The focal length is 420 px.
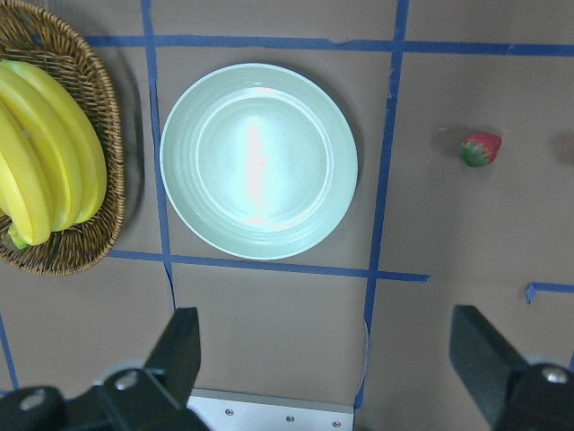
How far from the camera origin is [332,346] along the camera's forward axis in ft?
1.664

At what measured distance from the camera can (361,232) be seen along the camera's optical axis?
0.451 metres

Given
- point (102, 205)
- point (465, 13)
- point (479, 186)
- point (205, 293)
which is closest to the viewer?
point (465, 13)

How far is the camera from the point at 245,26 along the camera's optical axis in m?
0.393

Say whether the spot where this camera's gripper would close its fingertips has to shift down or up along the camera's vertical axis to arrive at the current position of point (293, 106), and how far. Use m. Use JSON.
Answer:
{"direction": "up", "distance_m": 0.142}

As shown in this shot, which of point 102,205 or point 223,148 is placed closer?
point 223,148

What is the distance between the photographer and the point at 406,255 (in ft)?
1.494

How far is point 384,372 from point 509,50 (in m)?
0.376

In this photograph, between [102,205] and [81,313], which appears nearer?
[102,205]

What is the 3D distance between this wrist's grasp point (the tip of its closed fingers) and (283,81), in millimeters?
281

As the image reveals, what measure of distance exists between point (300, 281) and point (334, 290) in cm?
4.0

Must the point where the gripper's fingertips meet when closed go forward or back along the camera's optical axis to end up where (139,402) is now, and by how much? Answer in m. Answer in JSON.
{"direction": "back", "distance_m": 0.069}

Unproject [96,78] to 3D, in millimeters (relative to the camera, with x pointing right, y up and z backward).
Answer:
(-191, 131, -404)

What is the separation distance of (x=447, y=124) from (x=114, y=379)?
15.03 inches

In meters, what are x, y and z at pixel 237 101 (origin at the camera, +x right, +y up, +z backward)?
(-0.055, 0.109, -0.408)

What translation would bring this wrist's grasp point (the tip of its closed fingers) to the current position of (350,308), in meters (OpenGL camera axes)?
(0.054, -0.070, -0.327)

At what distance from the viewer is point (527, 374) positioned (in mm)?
103

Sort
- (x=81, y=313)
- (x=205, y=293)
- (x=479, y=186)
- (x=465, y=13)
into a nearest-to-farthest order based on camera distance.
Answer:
(x=465, y=13), (x=479, y=186), (x=205, y=293), (x=81, y=313)

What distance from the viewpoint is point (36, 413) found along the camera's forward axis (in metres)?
0.087

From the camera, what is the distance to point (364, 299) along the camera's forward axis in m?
0.480

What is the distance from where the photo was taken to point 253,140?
42.3 centimetres

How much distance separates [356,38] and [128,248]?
0.339m

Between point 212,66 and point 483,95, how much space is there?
0.260 metres

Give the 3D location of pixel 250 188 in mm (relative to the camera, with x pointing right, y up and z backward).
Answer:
(-45, 27, -441)

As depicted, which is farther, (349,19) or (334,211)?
(334,211)

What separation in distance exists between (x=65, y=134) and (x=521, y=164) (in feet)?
1.426

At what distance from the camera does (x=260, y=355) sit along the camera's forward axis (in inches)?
20.60
